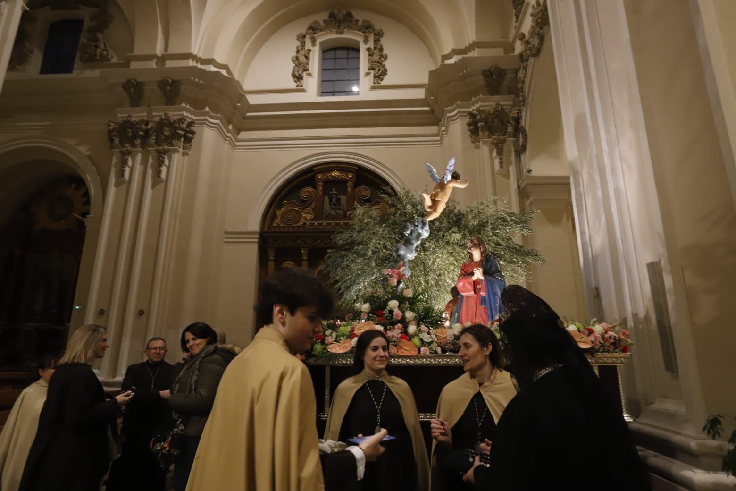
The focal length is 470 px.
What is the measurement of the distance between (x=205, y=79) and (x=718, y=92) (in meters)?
8.74

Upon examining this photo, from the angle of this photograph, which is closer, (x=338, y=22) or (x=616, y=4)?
(x=616, y=4)

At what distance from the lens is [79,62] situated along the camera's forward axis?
33.7ft

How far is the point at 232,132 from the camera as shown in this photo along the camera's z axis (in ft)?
32.7

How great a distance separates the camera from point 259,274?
9609 mm

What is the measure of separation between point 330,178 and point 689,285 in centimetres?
795

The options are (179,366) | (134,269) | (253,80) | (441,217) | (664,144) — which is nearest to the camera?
(664,144)

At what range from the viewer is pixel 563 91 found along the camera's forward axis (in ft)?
14.7

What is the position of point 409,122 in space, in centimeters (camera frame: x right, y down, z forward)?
(88, -264, 1007)

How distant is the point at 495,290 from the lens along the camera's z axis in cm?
482

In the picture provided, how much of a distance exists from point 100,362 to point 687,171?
28.1 ft

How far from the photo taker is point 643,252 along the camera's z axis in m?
3.04

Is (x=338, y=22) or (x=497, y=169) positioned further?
(x=338, y=22)

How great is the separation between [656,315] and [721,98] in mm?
1311

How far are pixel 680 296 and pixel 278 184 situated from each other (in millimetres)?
8199

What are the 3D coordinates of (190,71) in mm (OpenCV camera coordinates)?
(-3388, -3334, 8984)

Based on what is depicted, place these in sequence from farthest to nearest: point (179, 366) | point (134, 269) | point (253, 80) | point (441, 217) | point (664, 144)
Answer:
1. point (253, 80)
2. point (134, 269)
3. point (441, 217)
4. point (179, 366)
5. point (664, 144)

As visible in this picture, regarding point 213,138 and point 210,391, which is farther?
point 213,138

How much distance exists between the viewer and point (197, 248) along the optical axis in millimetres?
8727

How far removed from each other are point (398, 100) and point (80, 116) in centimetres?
663

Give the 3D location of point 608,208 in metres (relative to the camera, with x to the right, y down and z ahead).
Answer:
(1.78, -0.27, 3.47)

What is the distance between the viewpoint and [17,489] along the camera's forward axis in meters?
3.17

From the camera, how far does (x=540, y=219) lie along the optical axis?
8.15 m
